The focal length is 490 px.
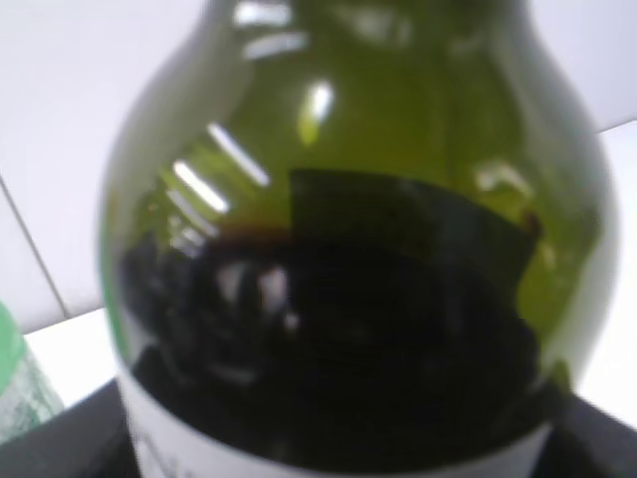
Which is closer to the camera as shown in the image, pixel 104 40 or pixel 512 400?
pixel 512 400

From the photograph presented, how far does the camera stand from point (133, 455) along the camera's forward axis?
7.5 centimetres

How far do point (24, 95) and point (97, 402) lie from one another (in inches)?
12.55

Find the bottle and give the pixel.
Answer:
(347, 248)

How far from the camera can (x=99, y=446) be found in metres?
0.068

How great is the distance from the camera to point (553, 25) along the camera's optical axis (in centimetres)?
52.2

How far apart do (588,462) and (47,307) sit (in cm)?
43.1

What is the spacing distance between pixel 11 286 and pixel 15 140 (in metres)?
0.121

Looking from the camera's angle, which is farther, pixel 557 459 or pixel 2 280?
pixel 2 280

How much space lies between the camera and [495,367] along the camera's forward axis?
0.097 metres

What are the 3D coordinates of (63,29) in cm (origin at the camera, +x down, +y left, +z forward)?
(-12.6, 16.7, 31.8)

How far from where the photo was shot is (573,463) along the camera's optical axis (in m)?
0.065

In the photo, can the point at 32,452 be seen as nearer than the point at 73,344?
Yes

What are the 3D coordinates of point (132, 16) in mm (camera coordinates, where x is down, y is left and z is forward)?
(-139, 126, 329)

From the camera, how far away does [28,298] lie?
395mm

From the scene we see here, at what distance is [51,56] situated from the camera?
32.3 cm

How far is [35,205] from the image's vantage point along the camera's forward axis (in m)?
0.370
